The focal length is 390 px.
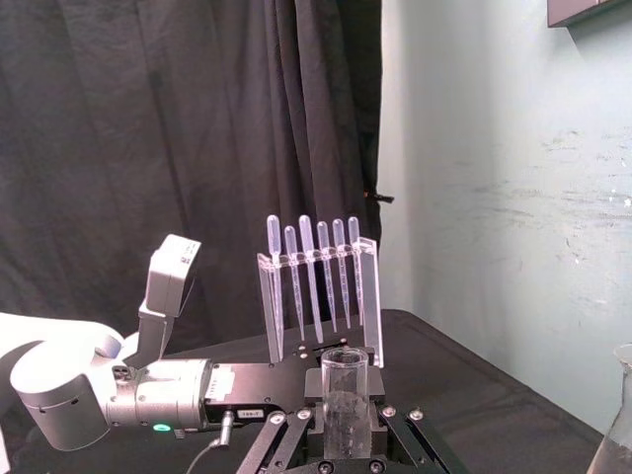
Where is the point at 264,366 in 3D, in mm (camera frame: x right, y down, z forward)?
(-50, 111, 348)

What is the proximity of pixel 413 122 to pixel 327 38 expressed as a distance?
44.0 cm

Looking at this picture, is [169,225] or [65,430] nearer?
[65,430]

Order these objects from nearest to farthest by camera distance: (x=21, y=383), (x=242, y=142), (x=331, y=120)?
(x=21, y=383), (x=331, y=120), (x=242, y=142)

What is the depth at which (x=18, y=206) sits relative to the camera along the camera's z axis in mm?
1092

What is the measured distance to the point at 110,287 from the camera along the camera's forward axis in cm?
116.1

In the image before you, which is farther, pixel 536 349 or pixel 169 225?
pixel 169 225

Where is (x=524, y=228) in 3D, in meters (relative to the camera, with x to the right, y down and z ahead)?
(0.438, -0.031, 0.826)

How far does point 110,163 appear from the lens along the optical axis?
109.3cm

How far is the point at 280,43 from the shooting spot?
2.992 ft

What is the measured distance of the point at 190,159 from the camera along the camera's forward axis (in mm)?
1112

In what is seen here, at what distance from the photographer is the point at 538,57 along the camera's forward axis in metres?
0.724

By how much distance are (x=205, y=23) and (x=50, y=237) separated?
29.57 inches

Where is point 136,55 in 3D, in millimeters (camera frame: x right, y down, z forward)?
(-496, -509, 1045)

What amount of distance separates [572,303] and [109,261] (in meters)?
1.184

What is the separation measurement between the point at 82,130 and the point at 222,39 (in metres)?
0.463

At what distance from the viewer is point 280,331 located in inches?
21.28

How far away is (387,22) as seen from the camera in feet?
3.940

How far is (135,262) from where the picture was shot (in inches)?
45.43

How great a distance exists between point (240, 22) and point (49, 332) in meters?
0.988

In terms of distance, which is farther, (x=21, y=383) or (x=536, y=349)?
(x=536, y=349)

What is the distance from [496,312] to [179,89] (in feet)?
3.371

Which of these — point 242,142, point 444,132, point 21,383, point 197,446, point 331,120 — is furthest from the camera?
point 242,142
